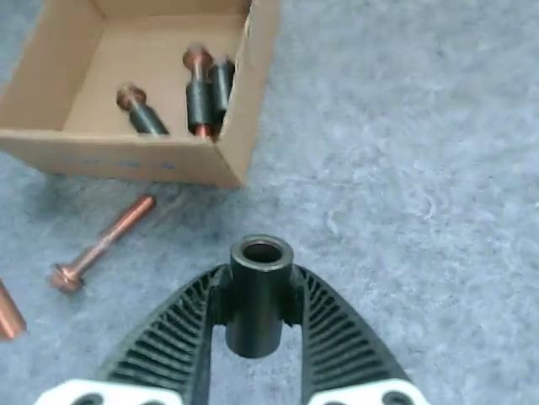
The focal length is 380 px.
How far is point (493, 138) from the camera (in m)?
0.208
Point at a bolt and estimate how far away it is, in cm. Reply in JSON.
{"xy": [66, 278], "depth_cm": 21.7}
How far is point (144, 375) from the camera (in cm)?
7.8
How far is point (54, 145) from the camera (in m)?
0.215
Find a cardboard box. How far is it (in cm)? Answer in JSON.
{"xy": [62, 122], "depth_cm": 27.7}
